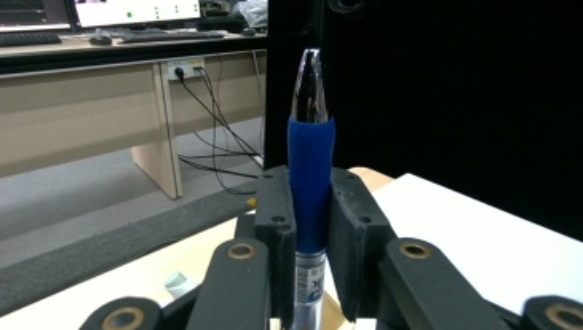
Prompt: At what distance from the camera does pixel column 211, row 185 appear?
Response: 190 centimeters

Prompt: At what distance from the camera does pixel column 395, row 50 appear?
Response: 114 centimeters

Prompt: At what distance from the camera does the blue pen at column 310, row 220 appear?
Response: 10 centimeters

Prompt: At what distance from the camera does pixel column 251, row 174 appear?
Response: 202 centimeters

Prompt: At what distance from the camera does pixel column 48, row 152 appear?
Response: 132 centimeters

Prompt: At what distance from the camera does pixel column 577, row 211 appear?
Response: 87 centimeters

